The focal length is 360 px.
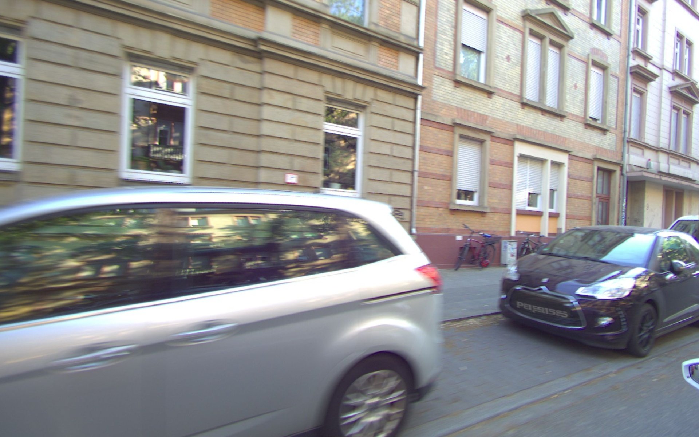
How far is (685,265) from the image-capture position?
4.96m

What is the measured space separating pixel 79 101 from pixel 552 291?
24.5 ft

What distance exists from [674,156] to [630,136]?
15.5 feet

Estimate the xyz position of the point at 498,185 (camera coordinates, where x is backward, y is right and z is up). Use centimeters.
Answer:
(-1103, 450, 106)

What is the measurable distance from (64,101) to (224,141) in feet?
8.01

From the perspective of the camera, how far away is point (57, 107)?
18.3 feet

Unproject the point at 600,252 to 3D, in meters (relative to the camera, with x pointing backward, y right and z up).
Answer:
(-4.83, 3.35, -0.41)

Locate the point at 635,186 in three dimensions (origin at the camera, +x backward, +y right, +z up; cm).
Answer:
(-1627, 1286, 152)

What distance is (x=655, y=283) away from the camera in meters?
4.49

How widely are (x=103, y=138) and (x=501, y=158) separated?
10175 mm

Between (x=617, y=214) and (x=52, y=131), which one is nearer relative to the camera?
(x=52, y=131)

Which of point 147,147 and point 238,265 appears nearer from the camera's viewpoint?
point 238,265

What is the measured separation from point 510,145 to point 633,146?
27.7ft

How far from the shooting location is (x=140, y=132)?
22.3 ft

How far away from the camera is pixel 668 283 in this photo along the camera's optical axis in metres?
4.67

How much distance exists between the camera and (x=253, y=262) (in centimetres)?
326

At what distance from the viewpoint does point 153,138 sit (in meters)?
10.7

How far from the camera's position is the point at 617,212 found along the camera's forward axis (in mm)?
14799

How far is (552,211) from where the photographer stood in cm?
1266

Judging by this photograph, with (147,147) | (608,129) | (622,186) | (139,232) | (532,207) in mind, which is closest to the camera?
(139,232)

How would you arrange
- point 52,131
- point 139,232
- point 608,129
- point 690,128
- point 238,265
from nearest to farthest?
1. point 139,232
2. point 238,265
3. point 52,131
4. point 608,129
5. point 690,128

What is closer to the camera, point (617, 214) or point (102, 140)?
point (102, 140)

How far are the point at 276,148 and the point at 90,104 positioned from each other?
3116 mm
